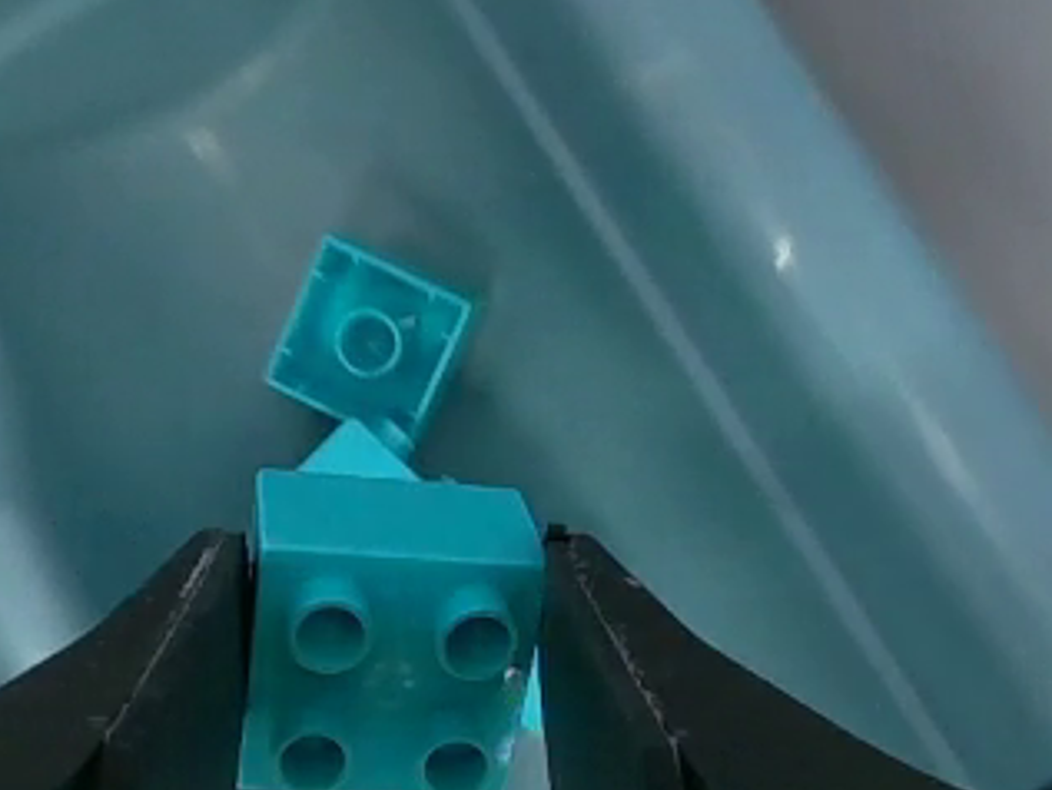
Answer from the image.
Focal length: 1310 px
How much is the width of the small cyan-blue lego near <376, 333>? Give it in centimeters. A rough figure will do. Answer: Roughly 3 cm.
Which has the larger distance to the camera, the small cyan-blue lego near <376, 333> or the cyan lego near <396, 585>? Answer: The small cyan-blue lego is deeper.
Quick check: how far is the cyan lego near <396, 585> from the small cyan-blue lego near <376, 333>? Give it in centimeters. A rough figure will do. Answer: I get 11 cm.
